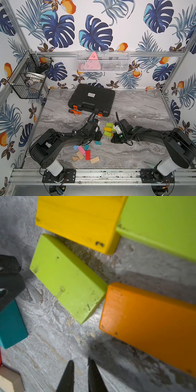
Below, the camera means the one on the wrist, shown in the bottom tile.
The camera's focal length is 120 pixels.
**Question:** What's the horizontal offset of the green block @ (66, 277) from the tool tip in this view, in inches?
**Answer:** Left: 0.4 inches.

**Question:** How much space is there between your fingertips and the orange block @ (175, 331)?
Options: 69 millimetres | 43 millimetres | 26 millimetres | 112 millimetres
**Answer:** 69 millimetres

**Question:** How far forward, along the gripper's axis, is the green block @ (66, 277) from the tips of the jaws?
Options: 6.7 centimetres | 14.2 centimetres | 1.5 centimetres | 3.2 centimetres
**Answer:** 1.5 centimetres

